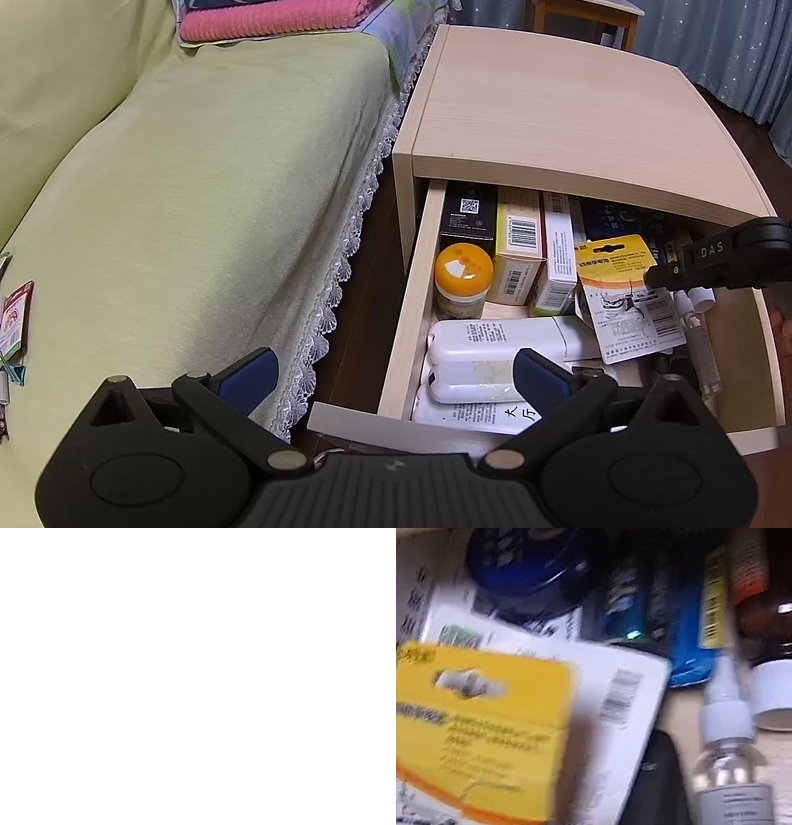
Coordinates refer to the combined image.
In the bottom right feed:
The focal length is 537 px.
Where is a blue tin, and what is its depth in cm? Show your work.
Pixel: (534, 556)
Edge pixels: (471, 580), (608, 558)
Size in the image = √((608 - 471)² + (580 - 558)²) = 139 px
Physical size ≈ 6.1 cm
Distance from the camera = focal length × physical size / size in the image = 537 × 6.1 / 139 = 23.6 cm
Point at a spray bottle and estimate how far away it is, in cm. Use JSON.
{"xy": [735, 781], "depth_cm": 18.3}
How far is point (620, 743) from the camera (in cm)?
19.9
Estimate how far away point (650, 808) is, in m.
0.191
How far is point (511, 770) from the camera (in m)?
0.171
